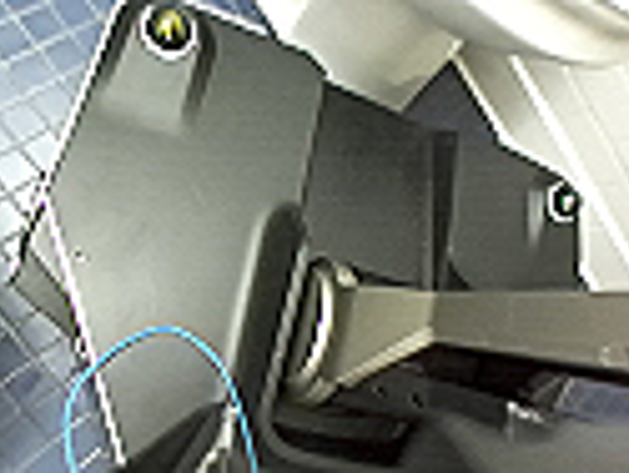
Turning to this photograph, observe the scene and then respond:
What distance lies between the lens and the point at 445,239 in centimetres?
54.5

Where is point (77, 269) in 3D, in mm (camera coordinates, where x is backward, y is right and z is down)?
(-369, -200, 28)

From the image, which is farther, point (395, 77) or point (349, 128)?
point (395, 77)

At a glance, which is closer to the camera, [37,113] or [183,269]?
[183,269]

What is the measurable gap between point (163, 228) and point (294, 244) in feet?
0.403

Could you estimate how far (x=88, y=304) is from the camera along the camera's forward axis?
36.2 centimetres

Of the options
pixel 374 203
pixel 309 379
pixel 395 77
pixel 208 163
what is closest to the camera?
pixel 309 379

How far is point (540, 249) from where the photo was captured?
583 mm

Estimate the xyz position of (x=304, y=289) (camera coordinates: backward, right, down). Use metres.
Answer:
(-0.404, -0.009, 0.048)

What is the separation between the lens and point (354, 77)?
0.832 m

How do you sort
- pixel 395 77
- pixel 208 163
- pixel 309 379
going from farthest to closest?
pixel 395 77
pixel 208 163
pixel 309 379

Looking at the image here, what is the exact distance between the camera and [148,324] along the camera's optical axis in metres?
0.375

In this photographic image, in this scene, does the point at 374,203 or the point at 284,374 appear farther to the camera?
the point at 374,203

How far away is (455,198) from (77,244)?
0.415m

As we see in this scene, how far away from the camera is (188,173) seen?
0.436 metres

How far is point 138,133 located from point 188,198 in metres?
0.078

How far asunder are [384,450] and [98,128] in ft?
1.359

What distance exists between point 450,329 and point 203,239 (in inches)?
9.49

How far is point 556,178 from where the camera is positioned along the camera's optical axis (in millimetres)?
622

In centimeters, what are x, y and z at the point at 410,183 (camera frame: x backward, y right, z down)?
(-58.9, 12.2, -6.8)

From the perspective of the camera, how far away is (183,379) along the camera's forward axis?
380 millimetres

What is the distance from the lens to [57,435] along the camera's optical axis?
2.004 feet

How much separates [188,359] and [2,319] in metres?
0.390
